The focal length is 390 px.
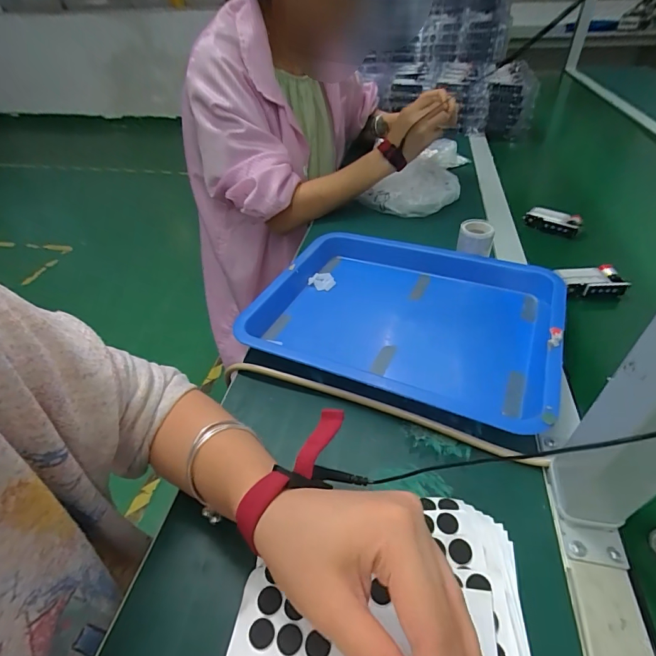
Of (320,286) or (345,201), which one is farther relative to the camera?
(345,201)

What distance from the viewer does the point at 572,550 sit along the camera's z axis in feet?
0.91

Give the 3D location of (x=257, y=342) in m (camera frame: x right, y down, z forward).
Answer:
(-0.075, 0.015, 0.415)

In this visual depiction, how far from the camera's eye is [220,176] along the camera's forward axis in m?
0.66

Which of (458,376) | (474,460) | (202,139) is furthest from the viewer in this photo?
(202,139)

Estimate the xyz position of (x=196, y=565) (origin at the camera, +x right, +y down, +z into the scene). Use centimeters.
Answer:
(-9.6, 17.4, 28.7)

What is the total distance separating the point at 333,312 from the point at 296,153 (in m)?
0.39

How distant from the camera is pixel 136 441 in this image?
11.58 inches

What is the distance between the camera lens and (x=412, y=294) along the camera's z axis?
0.50 m

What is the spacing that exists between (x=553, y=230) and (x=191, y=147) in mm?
636

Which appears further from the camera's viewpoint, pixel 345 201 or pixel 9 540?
pixel 345 201

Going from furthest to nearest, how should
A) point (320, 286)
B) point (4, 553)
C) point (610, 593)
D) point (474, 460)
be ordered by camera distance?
point (320, 286)
point (474, 460)
point (610, 593)
point (4, 553)

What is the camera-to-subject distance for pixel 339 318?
48.7cm

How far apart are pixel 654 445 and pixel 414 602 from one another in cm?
17.0

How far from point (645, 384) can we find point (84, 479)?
348mm

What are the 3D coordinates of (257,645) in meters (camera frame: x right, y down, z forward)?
(-0.041, 0.186, 0.230)

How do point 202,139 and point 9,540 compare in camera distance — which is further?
point 202,139

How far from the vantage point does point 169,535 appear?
0.30 m

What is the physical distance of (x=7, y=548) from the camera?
0.691 feet

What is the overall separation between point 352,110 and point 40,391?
88.2 cm

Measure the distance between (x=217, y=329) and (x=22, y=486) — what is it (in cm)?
79.5

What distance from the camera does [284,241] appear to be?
0.78 meters

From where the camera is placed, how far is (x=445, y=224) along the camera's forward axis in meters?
0.68
